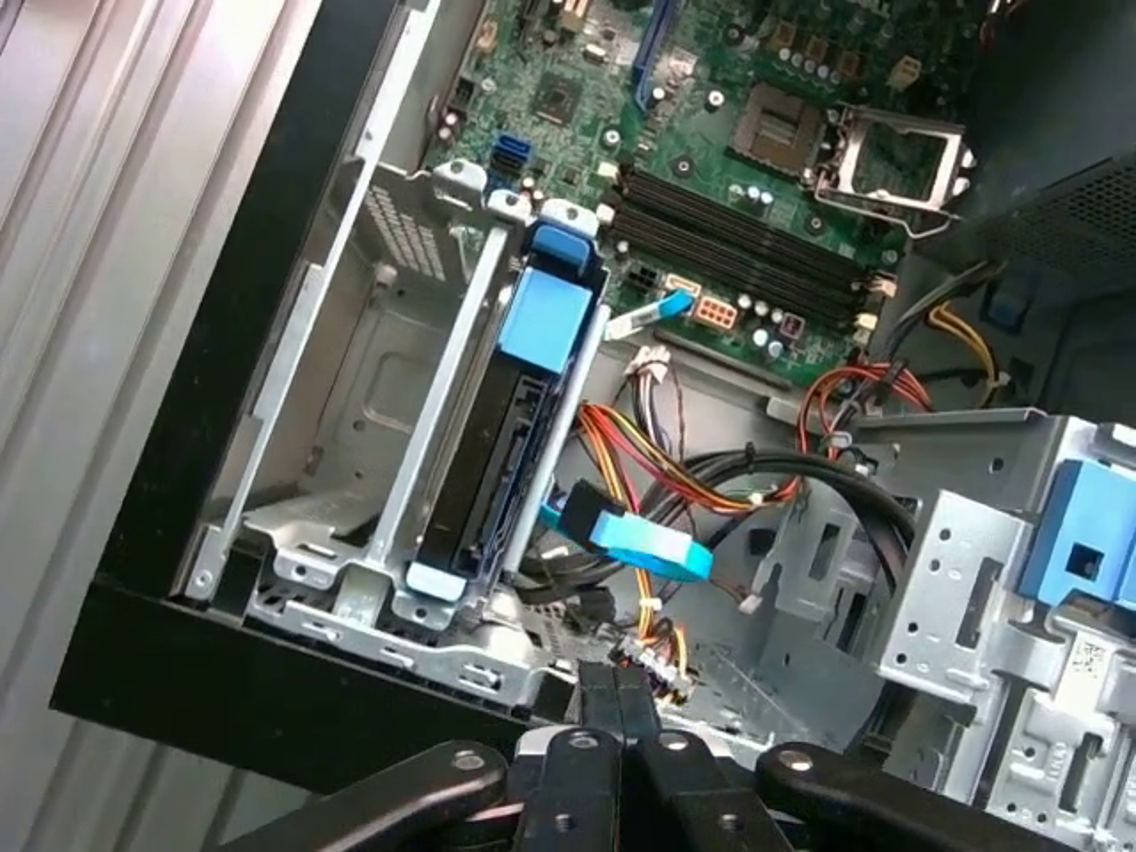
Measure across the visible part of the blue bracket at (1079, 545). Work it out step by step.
Real size: about 3.9 cm
Edge pixels: (1077, 592), (1085, 462)
Size in the image = sqrt((1085 - 1077)^2 + (592 - 462)^2) = 130 px
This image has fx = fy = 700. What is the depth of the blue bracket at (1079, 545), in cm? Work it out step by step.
Distance from the camera = focal length * real size / size in the image = 700 * 3.9 / 130 = 21.0 cm
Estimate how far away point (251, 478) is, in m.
0.189
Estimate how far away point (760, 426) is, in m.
0.372
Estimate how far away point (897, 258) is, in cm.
36.6
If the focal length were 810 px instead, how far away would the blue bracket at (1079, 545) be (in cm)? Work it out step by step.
Distance from the camera = focal length * real size / size in the image = 810 * 3.9 / 130 = 24.3 cm
